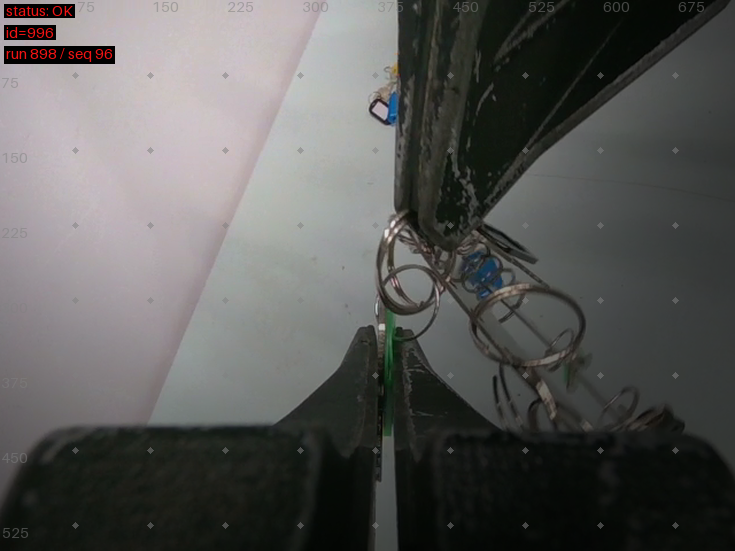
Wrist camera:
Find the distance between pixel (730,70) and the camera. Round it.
38 centimeters
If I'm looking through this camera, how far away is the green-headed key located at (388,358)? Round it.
12 centimeters
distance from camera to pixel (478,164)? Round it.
10 centimeters
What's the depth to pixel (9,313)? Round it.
58 centimeters
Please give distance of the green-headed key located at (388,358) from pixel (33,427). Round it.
69 centimeters
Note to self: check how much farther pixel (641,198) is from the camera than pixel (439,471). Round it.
36 centimeters
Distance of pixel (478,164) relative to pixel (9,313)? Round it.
65 centimeters
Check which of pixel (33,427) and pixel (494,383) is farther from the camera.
pixel (33,427)
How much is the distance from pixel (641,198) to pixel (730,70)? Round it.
12 centimeters
